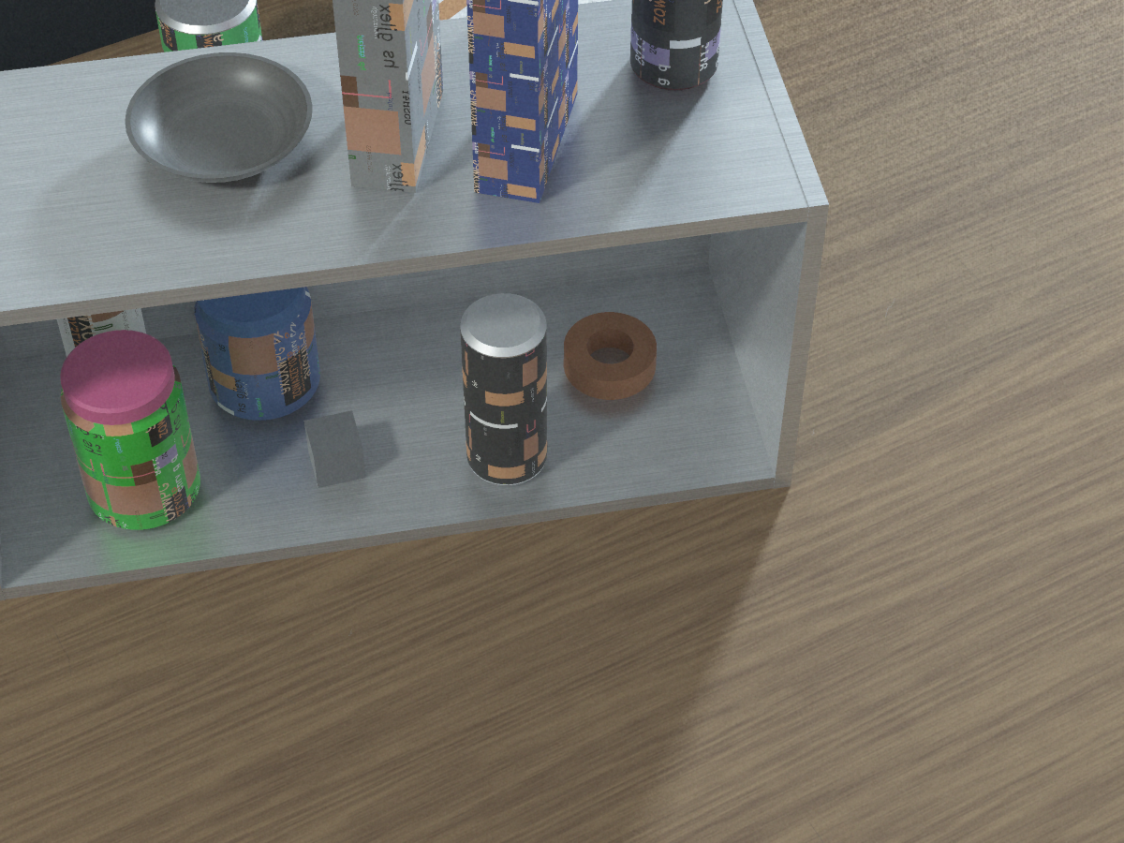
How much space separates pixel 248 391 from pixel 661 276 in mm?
311

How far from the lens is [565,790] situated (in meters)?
1.270

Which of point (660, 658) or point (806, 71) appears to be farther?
point (806, 71)

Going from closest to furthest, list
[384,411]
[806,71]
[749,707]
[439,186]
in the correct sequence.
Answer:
[439,186]
[749,707]
[384,411]
[806,71]

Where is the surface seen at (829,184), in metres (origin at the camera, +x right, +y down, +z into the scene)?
(0.200, -0.177, 1.601)

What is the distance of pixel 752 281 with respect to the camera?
4.565ft

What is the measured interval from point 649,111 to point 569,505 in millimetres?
272

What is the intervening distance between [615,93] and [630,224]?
0.362ft

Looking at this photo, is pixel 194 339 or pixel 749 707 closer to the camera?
pixel 749 707

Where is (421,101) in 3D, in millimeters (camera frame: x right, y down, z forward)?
(-79, -180, 1209)

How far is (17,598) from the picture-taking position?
1358 mm

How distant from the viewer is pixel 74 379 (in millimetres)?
1301

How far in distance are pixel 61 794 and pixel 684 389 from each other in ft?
1.600

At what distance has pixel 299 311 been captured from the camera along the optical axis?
138.4cm

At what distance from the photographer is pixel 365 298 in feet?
4.891

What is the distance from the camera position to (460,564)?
1.376 m

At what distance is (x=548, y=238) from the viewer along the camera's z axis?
3.939ft

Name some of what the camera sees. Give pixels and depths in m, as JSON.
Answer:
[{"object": "jar", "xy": [259, 352], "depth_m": 1.378}, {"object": "block", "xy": [334, 449], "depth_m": 1.380}]
